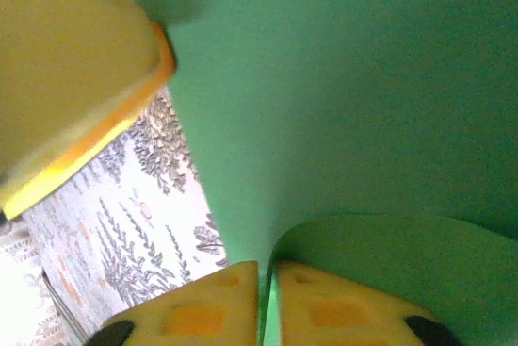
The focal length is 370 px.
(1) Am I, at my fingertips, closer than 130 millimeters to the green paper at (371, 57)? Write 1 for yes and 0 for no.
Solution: 1
